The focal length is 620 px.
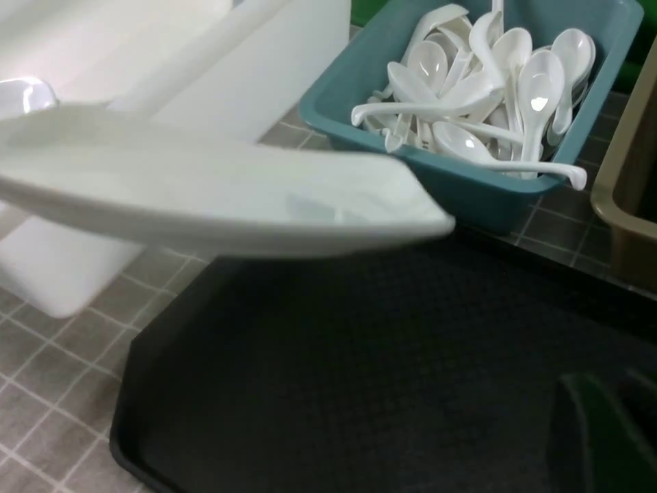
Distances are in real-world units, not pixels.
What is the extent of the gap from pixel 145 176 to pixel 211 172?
0.088 ft

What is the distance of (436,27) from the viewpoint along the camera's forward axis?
25.09 inches

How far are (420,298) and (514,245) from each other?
0.299ft

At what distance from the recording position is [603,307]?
47.4 cm

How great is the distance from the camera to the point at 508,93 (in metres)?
0.551

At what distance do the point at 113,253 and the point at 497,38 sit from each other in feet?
1.336

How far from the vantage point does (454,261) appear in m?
0.518

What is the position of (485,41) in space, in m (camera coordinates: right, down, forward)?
(0.148, -0.193, 0.580)

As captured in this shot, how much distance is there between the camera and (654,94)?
52.0 centimetres

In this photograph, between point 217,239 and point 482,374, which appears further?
point 482,374

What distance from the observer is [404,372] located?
0.456 metres

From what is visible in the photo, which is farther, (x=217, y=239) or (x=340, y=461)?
(x=340, y=461)

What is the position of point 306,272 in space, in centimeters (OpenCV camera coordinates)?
(-1.9, 2.2, 52.8)

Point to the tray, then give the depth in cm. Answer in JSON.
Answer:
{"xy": [374, 376], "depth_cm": 45.6}

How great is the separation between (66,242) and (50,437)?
0.141 metres

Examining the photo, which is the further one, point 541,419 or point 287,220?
point 541,419

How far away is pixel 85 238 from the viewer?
0.497 meters

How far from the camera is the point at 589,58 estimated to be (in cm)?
60.4
